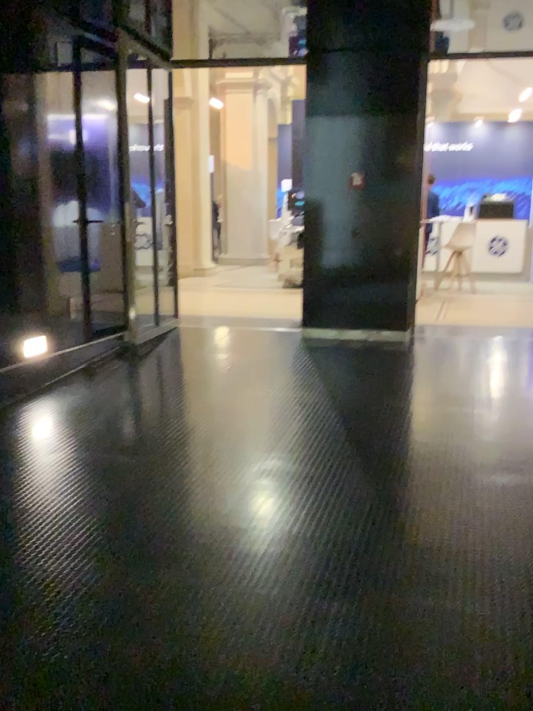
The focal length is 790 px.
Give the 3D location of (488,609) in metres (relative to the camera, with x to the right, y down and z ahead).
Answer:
(0.80, 0.92, 2.79)

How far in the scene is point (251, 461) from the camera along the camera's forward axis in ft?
14.1

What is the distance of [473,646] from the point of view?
2.61 meters

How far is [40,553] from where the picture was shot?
3.32 m

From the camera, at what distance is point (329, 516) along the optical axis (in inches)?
144

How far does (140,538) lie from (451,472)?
5.04 feet

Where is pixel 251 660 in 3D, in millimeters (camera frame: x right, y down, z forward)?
(-49, 994, 2528)

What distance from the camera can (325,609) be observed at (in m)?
2.83

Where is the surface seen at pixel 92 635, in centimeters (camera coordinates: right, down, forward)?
(-59, 95, 266)

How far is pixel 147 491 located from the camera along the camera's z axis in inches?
156

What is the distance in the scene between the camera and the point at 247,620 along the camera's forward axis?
277 centimetres

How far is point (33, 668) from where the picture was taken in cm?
251

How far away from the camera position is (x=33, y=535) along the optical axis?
348 cm
